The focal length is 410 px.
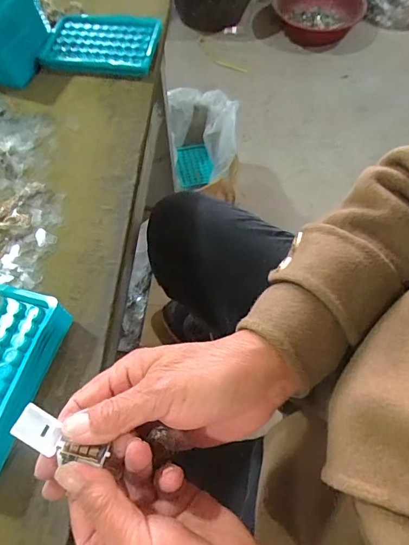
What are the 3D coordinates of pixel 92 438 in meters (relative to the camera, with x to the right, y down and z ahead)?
(-0.062, 0.091, 0.226)

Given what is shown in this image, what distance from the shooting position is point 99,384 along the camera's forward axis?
0.251 m

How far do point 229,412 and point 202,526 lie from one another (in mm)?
69

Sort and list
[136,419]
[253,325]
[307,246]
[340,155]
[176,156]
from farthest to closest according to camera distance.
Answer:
[340,155] → [176,156] → [307,246] → [253,325] → [136,419]

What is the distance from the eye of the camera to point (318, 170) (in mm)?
1306

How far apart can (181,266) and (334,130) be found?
1.138 metres

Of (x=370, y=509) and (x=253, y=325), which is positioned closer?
(x=370, y=509)

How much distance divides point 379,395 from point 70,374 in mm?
222

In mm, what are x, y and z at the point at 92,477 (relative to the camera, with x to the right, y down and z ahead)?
(-60, 110, 219)

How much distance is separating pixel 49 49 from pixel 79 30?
4.6cm

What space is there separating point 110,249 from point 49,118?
0.611 feet

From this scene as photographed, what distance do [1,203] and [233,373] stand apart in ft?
0.954

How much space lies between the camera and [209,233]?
479 millimetres

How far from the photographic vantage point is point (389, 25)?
64.91 inches

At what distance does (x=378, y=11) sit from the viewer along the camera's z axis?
1645mm

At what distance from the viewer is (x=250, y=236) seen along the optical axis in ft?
1.552

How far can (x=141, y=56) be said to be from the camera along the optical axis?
47.6 centimetres

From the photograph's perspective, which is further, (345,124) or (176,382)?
(345,124)

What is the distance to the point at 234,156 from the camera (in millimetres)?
968

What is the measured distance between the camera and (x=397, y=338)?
0.241m

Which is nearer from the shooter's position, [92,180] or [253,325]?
[253,325]

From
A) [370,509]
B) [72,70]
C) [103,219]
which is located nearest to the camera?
[370,509]

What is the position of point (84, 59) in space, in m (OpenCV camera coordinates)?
(-0.141, -0.250, 0.481)
